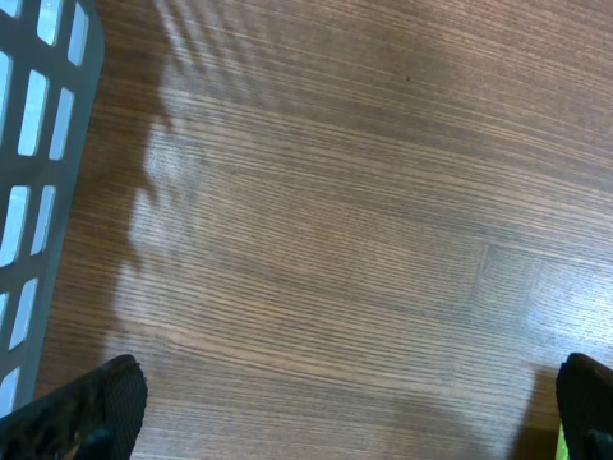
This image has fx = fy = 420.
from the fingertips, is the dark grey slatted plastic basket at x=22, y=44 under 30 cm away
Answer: yes
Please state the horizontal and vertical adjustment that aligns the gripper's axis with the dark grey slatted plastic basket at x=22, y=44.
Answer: left 10.7 cm; up 6.8 cm
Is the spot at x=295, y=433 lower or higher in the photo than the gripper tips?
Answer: lower
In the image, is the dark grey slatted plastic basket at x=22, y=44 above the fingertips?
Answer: yes
